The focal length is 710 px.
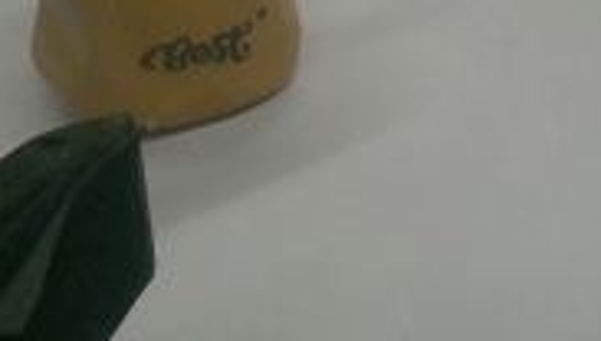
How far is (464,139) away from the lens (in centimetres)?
23.3

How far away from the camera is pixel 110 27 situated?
0.206 m

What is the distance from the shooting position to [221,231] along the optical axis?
0.209 m

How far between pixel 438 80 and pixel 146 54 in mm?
103

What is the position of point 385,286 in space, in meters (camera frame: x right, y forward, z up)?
(0.024, 0.194, -0.031)

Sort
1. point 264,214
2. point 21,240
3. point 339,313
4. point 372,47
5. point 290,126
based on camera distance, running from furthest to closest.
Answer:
point 372,47 → point 290,126 → point 264,214 → point 339,313 → point 21,240

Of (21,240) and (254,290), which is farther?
(254,290)

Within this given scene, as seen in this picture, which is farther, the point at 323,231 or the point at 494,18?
the point at 494,18

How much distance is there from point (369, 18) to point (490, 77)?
0.188 feet

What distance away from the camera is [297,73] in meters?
0.259

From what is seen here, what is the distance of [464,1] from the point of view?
293 mm

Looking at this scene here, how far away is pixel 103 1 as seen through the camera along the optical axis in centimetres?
20.1

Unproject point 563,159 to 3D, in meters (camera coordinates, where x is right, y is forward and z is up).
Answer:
(0.087, 0.226, 0.003)

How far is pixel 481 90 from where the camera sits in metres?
0.251

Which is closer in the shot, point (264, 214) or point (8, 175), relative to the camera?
point (8, 175)

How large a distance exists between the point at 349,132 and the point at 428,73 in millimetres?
44

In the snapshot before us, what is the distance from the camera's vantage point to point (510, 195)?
216 mm

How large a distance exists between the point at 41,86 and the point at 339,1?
116mm

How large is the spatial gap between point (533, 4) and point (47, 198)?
260mm

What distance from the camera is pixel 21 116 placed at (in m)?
0.245

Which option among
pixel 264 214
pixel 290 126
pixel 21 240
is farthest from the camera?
pixel 290 126

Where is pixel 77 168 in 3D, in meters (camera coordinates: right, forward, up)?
(-0.023, 0.079, 0.000)

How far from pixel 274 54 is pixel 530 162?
91mm
